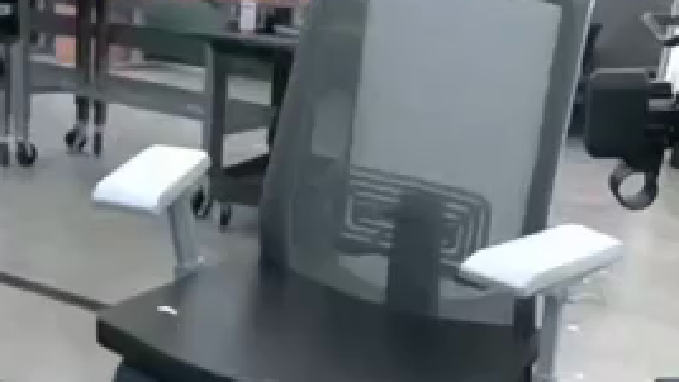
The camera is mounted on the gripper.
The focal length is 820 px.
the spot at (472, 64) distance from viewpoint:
93 centimeters
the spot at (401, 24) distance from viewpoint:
98 centimeters
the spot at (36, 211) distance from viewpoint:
359 centimeters
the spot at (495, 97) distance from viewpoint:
92 centimeters
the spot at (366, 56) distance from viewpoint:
100 centimeters
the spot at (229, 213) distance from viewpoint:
379 centimeters
